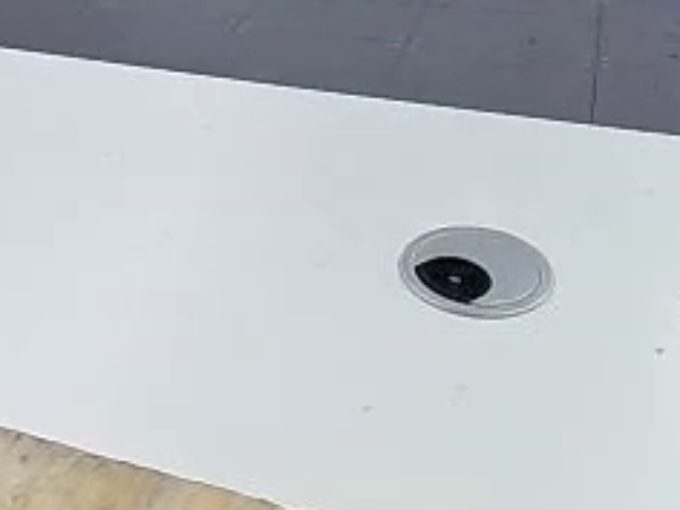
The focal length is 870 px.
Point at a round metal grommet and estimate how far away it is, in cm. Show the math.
Position in the image: (473, 272)
Opposite edges: (401, 272), (551, 272)
Size in the image = 551 - 401 = 150 px
True size ~ 5.7 cm
Distance from the camera = focal length * true size / size in the image = 870 * 5.7 / 150 = 33.1 cm
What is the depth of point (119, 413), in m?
0.28
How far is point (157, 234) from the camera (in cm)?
36.0
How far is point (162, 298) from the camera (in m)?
0.33
